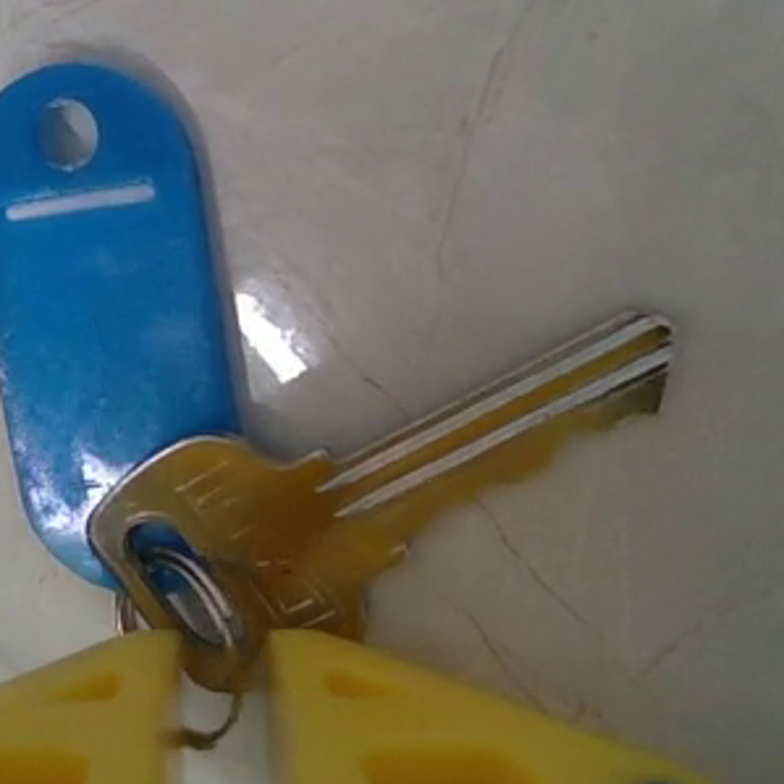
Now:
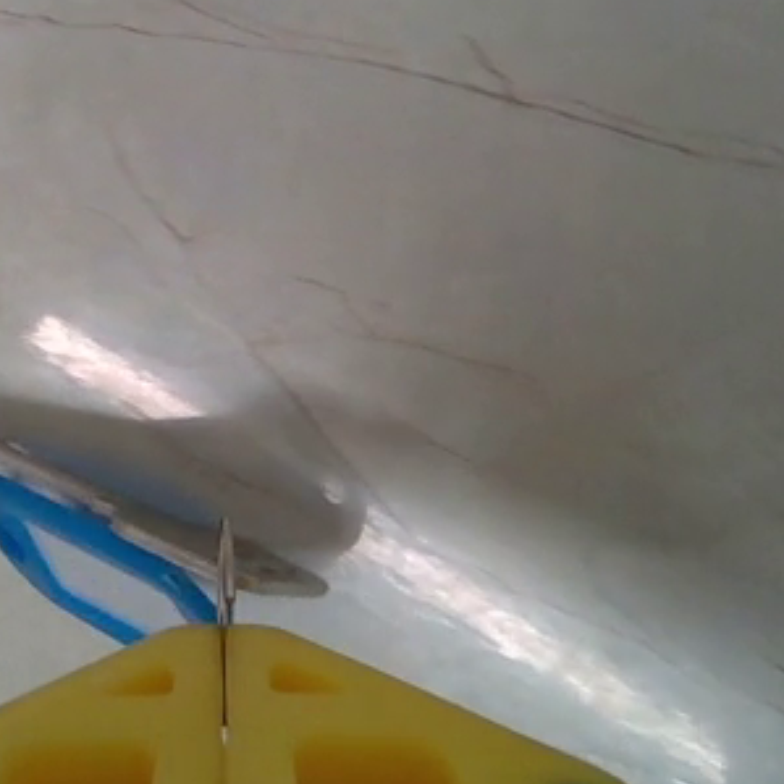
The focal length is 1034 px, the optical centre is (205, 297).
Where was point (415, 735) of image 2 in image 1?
on the gripper
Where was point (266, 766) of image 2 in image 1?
on the gripper
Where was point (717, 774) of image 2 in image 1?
out of view
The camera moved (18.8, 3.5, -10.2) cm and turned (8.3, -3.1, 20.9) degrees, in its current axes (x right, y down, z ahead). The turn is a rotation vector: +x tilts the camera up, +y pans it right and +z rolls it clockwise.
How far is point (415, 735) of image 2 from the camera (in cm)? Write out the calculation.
Match in image 1: it moves with the camera, so can't triangulate
Estimated depth ≈ 7.1 cm
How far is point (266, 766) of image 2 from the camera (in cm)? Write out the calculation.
Match in image 1: it moves with the camera, so can't triangulate
Estimated depth ≈ 6.7 cm
